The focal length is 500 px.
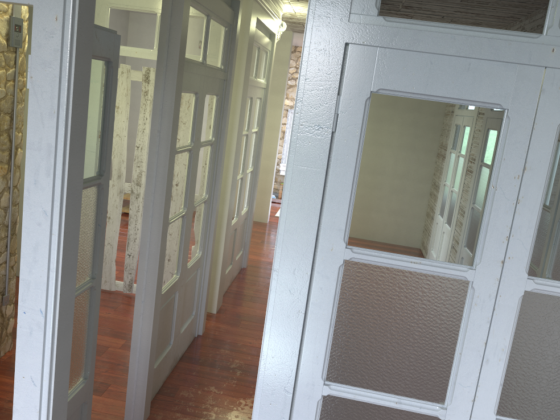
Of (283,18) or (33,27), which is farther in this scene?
(283,18)

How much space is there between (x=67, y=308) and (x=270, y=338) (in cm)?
71

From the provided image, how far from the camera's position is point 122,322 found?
4256 mm

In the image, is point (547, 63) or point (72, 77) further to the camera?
point (72, 77)

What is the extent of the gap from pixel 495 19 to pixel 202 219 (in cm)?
288

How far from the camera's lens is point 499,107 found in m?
1.33

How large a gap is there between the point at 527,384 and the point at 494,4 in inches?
41.9

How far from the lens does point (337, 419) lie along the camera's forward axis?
1586 millimetres

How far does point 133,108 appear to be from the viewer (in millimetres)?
8048

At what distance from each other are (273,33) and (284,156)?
4.56 metres

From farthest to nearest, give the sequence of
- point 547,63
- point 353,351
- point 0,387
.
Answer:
point 0,387, point 353,351, point 547,63

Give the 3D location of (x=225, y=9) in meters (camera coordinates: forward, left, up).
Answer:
(3.41, 0.38, 1.38)

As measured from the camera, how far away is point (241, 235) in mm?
5614

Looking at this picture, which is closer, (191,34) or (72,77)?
(72,77)

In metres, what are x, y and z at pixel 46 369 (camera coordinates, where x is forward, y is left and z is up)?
(1.68, 0.76, -0.52)

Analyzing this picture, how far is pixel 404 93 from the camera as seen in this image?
53.3 inches

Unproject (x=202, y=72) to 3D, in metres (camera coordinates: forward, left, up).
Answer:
(3.14, 0.49, 0.87)

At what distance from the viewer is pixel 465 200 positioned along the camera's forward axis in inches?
55.0

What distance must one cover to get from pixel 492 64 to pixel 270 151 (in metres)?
6.64

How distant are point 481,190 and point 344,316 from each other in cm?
53

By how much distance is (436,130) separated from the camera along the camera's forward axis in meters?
1.37

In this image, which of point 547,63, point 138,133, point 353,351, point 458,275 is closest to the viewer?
point 547,63

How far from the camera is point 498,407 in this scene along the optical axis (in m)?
1.50
